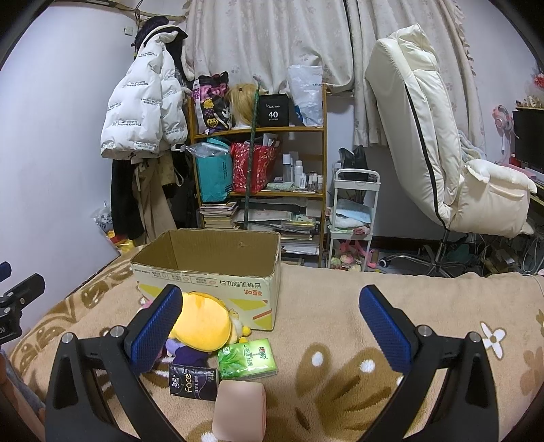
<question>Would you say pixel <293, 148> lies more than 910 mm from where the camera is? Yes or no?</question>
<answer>Yes</answer>
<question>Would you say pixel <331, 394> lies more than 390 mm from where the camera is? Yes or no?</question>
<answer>No</answer>
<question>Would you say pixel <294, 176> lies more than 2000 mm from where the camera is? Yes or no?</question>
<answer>No</answer>
